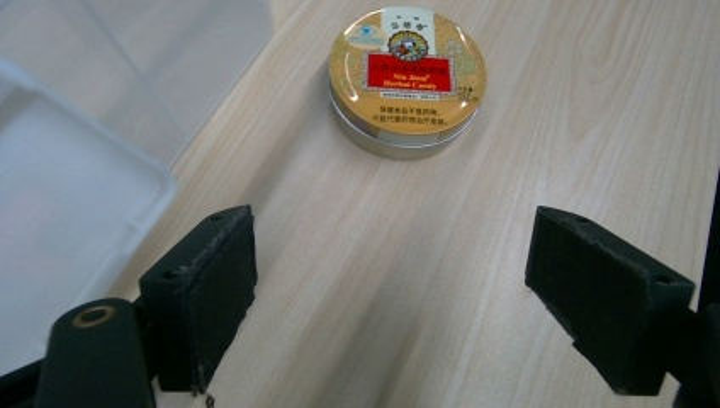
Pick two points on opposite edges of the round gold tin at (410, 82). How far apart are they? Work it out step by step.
True span ≈ 6.7 cm
Opposite edges: (330, 82), (484, 82)
Apparent span = 484 − 330 = 154 px
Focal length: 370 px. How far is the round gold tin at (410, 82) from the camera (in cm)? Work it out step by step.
Depth = focal length × true span ÷ apparent span = 370 × 6.7 ÷ 154 = 16.1 cm
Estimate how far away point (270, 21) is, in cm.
19.6
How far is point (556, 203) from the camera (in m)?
0.169
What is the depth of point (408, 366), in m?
0.142
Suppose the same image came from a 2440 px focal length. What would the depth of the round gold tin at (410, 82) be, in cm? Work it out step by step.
Depth = focal length × true span ÷ apparent span = 2440 × 6.7 ÷ 154 = 106.2 cm
